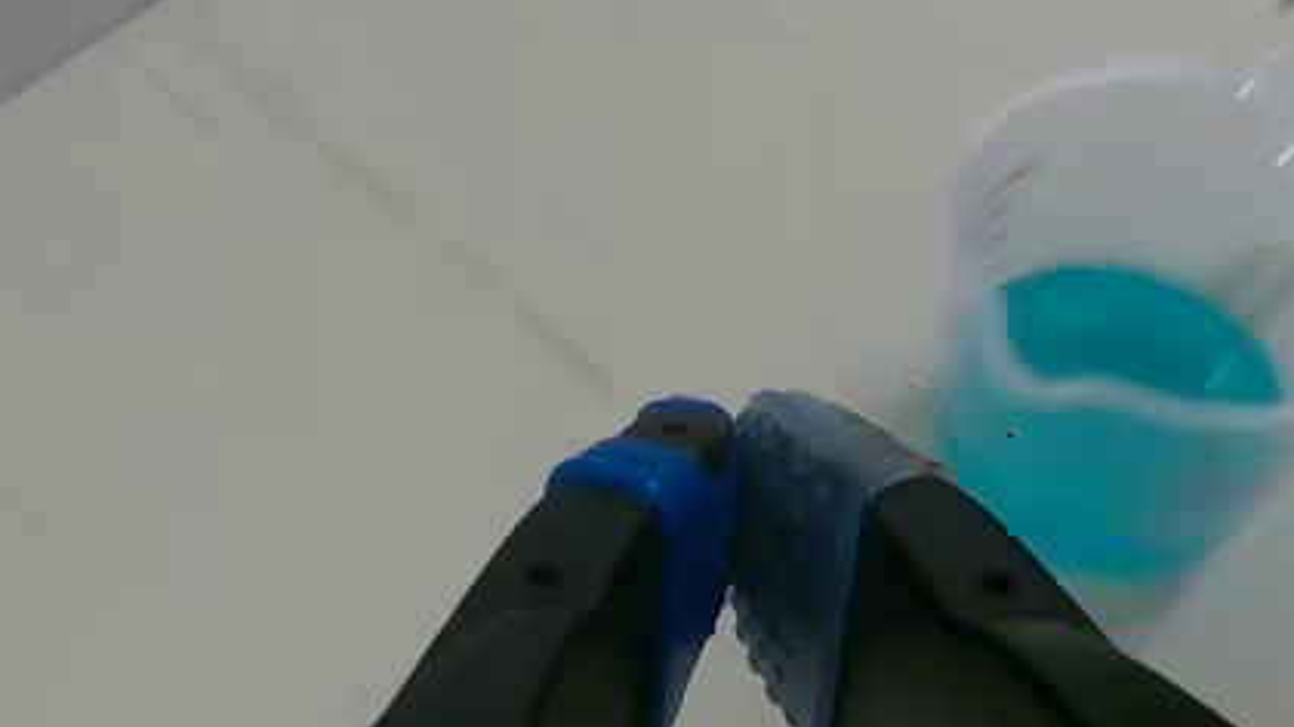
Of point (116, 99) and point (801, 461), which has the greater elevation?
point (801, 461)
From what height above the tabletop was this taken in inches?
about 11.1 inches
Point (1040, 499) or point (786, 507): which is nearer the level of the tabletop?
point (1040, 499)
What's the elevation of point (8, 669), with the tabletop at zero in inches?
about 0.0 inches
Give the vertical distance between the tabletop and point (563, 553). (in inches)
about 8.0 inches
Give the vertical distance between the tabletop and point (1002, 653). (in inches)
about 8.3 inches
